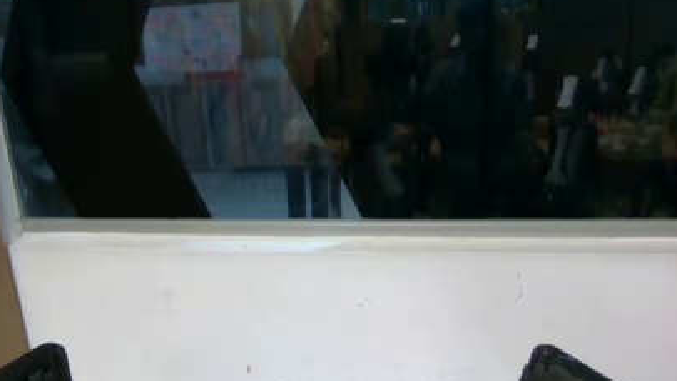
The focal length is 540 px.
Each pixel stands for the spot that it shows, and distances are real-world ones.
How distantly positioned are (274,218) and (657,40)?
50.1 cm

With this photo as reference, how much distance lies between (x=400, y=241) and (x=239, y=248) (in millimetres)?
210

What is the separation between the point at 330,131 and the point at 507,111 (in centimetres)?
21.7

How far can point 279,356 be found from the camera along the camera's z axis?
753 millimetres

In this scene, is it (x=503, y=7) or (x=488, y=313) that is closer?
(x=503, y=7)

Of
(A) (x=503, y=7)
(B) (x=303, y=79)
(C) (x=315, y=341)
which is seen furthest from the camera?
(C) (x=315, y=341)

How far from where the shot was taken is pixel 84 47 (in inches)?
27.97

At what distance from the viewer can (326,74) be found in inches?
26.89

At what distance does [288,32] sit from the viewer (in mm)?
675

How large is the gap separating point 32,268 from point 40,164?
15.3 centimetres

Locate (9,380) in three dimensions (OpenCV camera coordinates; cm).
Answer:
(-4.9, 2.8, 7.7)

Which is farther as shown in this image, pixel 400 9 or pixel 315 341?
pixel 315 341

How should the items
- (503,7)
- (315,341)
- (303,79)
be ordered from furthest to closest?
1. (315,341)
2. (303,79)
3. (503,7)

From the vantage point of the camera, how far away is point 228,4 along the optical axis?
2.210 ft

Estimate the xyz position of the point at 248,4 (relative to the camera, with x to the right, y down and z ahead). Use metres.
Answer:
(-0.114, -0.234, 0.671)

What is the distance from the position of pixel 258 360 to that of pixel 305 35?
17.53 inches

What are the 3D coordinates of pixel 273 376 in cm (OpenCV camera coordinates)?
(-9.3, 26.3, 76.4)

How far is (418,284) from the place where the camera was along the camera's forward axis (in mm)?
702

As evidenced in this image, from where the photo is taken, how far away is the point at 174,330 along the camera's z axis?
0.76 meters

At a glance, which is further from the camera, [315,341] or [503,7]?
[315,341]

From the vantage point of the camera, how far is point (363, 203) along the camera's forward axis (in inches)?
28.46

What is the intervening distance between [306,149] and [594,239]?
36.3cm

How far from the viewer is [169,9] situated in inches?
26.89
